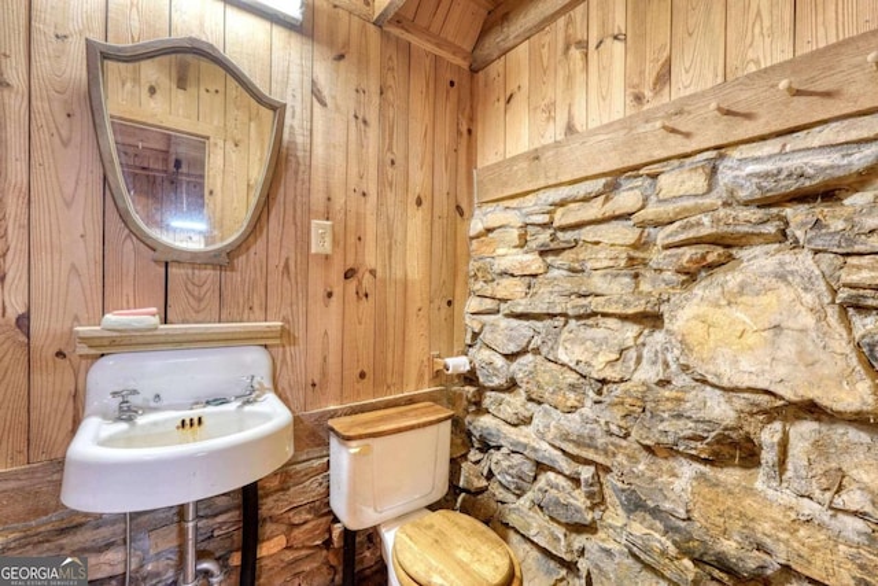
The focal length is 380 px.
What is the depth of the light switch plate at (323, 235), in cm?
135.4
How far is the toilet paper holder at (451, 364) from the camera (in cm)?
162.3
